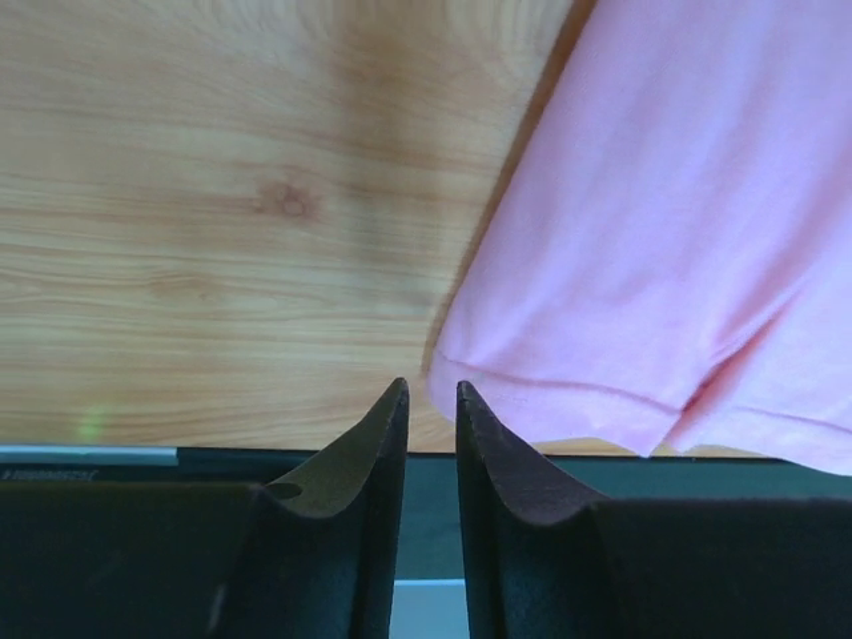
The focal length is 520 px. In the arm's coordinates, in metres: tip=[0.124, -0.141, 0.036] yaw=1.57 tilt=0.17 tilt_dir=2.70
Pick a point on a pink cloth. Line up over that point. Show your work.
Pink cloth: pixel (655, 296)
Where the gripper would land: (425, 326)
Offset right in the picture ≈ 0.075 m
Offset up in the picture ≈ 0.010 m
Picture right, in the arm's axes = (cos(yaw), sin(yaw)) = (cos(1.57), sin(1.57)) = (0.001, 1.000)
Picture up, in the arm's axes = (-sin(yaw), cos(yaw)) = (-1.000, 0.001)
Move = offset right · picture right + offset up · picture up = 0.075 · (0.001, 1.000) + 0.010 · (-1.000, 0.001) = (-0.010, 0.075) m
New position = tip + move = (0.124, -0.141) + (-0.010, 0.075) = (0.114, -0.066) m
Distance to move = √((-0.010)² + 0.075²) = 0.076 m
Already lined up (within 0.02 m)? 0.076 ≥ 0.02, so no
